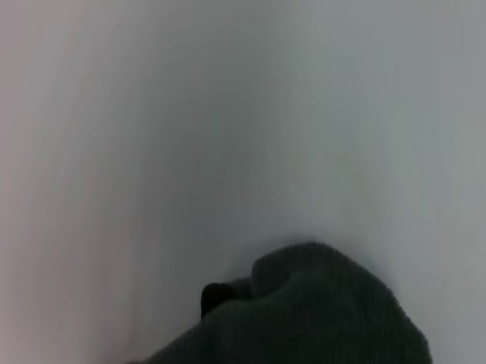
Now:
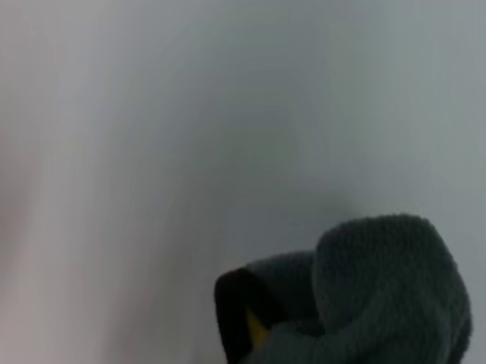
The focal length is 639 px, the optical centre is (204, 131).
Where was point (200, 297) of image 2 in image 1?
[129, 300]
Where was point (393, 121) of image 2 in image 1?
[284, 119]
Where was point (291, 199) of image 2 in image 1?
[202, 201]
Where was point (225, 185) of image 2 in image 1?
[141, 195]
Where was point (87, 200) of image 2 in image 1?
[15, 225]
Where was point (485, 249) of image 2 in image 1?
[374, 224]
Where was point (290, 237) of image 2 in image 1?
[204, 235]
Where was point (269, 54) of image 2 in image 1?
[168, 71]
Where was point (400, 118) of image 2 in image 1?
[290, 116]
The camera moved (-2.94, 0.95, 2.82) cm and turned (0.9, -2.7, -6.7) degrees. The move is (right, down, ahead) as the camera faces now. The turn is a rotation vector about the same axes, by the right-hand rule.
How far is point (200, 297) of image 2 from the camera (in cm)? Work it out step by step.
Match in image 1: (129, 300)
Lens distortion: small
With the camera's turn undone = (129, 300) rotated by (-0.9, 2.7, 6.7) degrees = (139, 302)
Parallax in x = 139 − 200 = -61 px
Pixels from centre = 139 − 204 = -65 px
Depth = (focal length × move right − pixels from centre × move ahead) / parallax = (639 × (-2.94) − (-65) × 2.82) / (-61) = (-1878.66 − (-183.3)) / (-61) = -1695.36 / (-61) = 27.8 cm
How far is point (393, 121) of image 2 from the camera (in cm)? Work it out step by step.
Match in image 1: (284, 119)
Lens distortion: small
With the camera's turn undone = (284, 119) rotated by (-0.9, 2.7, 6.7) degrees = (315, 140)
Parallax in x = 315 − 393 = -78 px
Pixels from centre = 315 − 204 = 111 px
Depth = (focal length × move right − pixels from centre × move ahead) / parallax = (639 × (-2.94) − 111 × 2.82) / (-78) = (-1878.66 − 313.02) / (-78) = -2191.68 / (-78) = 28.1 cm
